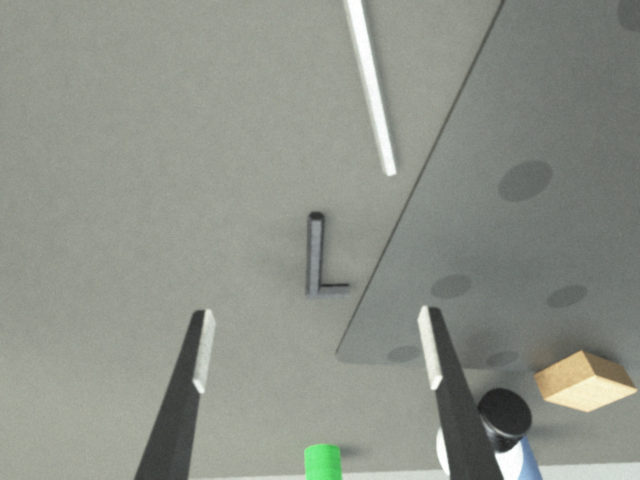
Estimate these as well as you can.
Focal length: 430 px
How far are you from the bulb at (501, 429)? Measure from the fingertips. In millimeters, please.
About 142 mm from the bulb at (501, 429).

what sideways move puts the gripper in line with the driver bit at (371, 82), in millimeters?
Roughly 14 mm right for the driver bit at (371, 82).

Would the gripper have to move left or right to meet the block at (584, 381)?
From what I can see, right.

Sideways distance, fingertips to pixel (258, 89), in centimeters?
1.5 cm left or so.

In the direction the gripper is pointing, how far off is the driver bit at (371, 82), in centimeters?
Around 3.3 cm forward.

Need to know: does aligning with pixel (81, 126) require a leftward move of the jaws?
Yep

